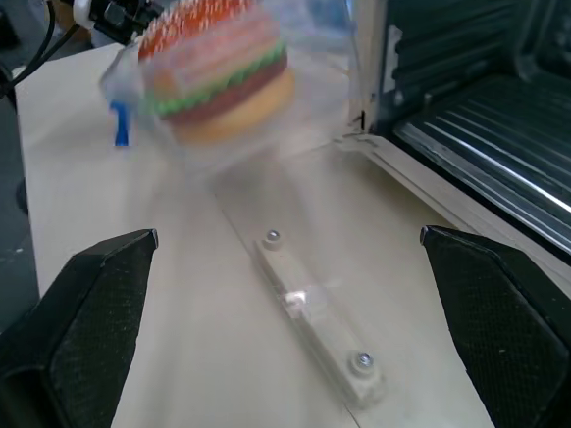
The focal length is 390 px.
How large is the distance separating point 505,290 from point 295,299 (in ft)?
0.615

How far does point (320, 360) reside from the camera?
0.228 metres

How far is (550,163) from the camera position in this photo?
286 millimetres

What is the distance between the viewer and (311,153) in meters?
0.375

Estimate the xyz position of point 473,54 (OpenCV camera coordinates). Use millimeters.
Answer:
(167, -142, 343)

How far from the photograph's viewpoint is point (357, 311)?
24.7 centimetres

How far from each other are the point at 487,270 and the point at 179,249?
0.260 m

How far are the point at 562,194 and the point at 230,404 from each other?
0.827 feet

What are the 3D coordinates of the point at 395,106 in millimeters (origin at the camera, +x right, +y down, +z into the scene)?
(95, -93, 335)

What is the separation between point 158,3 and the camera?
1.156 ft

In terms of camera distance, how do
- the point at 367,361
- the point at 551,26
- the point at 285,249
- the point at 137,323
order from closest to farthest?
the point at 137,323
the point at 367,361
the point at 285,249
the point at 551,26

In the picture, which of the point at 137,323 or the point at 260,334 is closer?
the point at 137,323

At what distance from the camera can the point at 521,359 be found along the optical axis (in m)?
0.066

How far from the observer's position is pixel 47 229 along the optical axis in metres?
0.334

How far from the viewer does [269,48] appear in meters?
0.264

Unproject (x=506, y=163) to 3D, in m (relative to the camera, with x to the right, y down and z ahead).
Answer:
(0.165, -0.038, 0.291)

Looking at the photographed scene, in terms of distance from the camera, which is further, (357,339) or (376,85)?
(376,85)

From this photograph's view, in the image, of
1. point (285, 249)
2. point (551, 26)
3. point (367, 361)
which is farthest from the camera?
point (551, 26)

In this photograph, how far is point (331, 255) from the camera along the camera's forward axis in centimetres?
28.2

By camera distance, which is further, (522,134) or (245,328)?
(522,134)

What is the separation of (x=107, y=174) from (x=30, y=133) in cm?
15.7

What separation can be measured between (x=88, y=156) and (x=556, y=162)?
0.430m

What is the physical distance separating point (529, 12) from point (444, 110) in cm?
11.8
